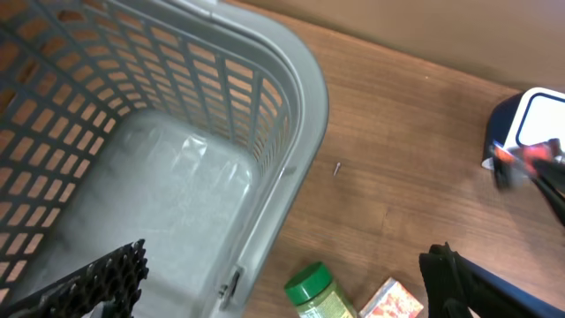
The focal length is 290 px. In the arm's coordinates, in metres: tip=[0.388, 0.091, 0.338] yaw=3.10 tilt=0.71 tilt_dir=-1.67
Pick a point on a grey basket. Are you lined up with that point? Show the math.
Grey basket: at (109, 60)
Going straight down, the gripper lands at: (274, 249)
Error right in the image ≈ -0.190 m
Error up in the image ≈ 0.199 m
Image right, in the arm's axes = (cos(yaw), sin(yaw)) = (cos(3.10), sin(3.10)) = (-0.999, 0.042)
Image up, in the arm's axes = (-sin(yaw), cos(yaw)) = (-0.042, -0.999)
Move = error right × image right + error up × image up = -0.190 × (-0.999, 0.042) + 0.199 × (-0.042, -0.999) = (0.181, -0.207) m
Target = tip + move = (0.388, 0.091) + (0.181, -0.207) = (0.569, -0.116) m
Distance to move = √(0.181² + (-0.207)²) = 0.275 m
Lined up (within 0.02 m)? 0.275 ≥ 0.02, so no
